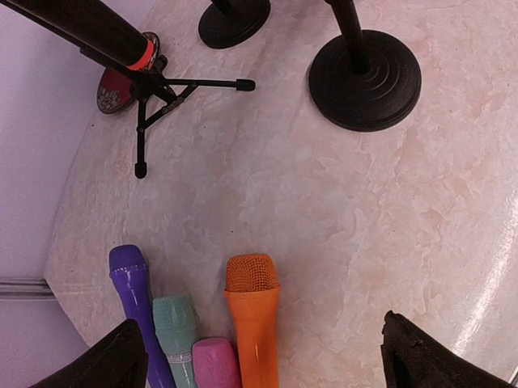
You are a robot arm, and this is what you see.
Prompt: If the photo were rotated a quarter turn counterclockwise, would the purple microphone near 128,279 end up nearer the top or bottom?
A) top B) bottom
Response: B

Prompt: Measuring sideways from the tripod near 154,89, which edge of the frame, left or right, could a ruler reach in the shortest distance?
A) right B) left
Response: B

